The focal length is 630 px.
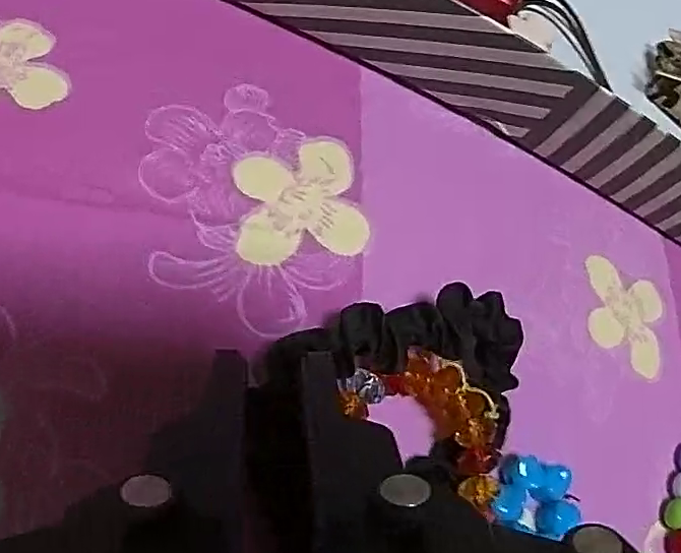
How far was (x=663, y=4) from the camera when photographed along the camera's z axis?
0.285 metres

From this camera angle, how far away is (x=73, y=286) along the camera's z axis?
128 mm

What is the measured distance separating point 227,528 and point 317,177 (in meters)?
0.105

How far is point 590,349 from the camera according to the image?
172 millimetres

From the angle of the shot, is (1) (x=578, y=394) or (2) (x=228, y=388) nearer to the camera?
(2) (x=228, y=388)

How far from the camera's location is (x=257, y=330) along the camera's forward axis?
140 millimetres

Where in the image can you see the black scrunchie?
(404, 338)

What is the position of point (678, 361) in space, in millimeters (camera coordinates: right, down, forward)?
(112, 30, 185)

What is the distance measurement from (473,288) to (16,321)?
0.113 metres

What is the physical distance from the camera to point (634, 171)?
183 mm

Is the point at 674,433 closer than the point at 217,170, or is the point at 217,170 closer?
the point at 217,170

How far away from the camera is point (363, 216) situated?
16.2cm

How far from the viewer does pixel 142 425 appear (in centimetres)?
12.2

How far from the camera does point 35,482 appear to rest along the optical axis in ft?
0.359

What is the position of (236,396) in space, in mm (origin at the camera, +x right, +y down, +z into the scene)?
(-17, 20, 101)

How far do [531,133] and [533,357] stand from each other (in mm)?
69

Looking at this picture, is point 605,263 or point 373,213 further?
point 605,263

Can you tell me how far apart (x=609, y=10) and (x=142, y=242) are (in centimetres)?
23.8
